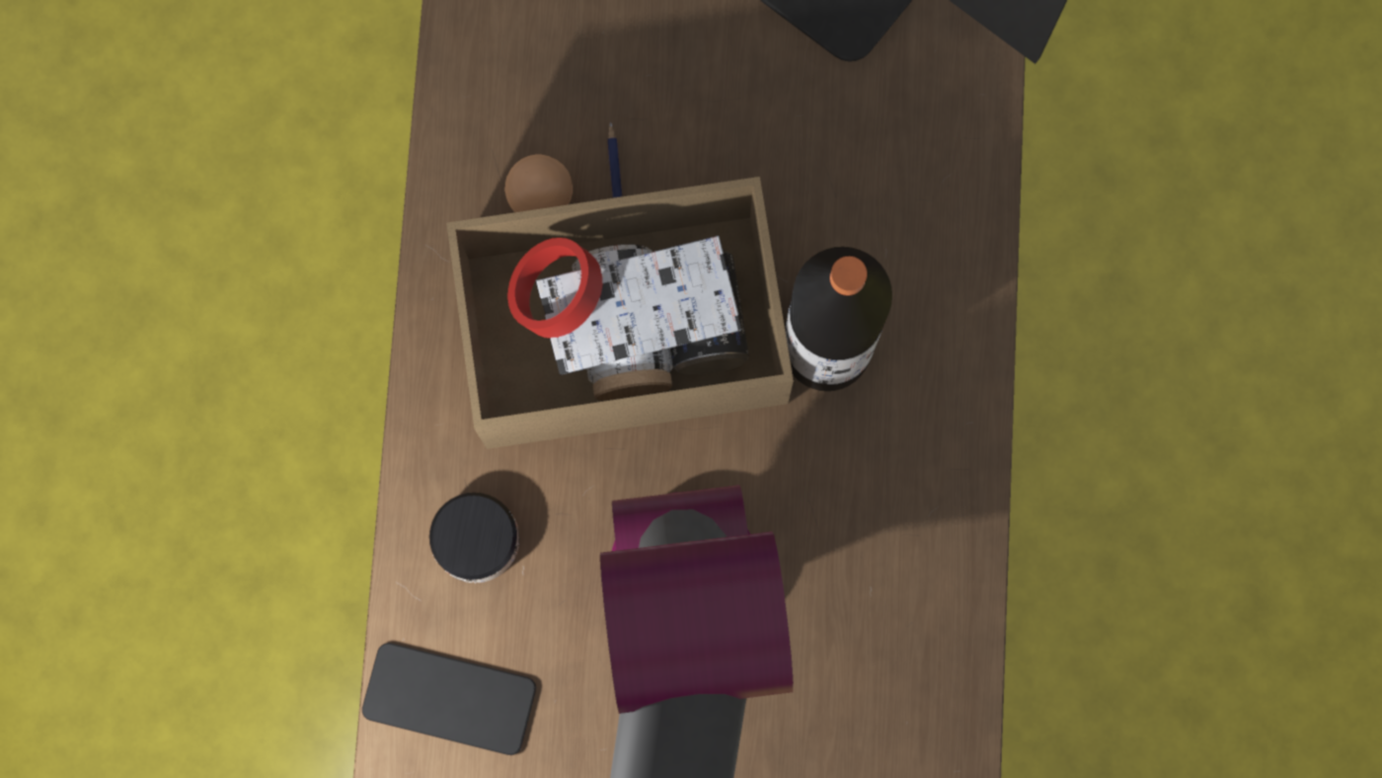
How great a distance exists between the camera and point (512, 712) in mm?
2026

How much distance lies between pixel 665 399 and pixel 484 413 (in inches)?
7.10

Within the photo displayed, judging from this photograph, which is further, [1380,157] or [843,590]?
[1380,157]

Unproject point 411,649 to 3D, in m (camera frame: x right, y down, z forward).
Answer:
(-0.270, 0.251, 2.038)

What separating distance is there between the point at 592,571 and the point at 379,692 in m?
0.235

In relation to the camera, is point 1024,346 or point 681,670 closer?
point 681,670

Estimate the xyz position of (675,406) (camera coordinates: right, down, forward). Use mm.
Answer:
(-15, 16, 2006)

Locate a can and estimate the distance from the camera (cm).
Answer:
[474, 537], 203.0 cm

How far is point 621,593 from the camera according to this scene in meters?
1.372

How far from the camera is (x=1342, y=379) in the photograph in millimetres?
2997

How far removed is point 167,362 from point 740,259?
47.26 inches

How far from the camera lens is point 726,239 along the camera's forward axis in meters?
2.116

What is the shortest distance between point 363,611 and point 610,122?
1060 mm

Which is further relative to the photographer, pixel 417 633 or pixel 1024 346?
pixel 1024 346

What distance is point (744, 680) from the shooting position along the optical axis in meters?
1.381

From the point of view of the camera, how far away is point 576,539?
2064 millimetres

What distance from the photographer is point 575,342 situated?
1995mm

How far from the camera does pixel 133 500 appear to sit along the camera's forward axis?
9.747 ft
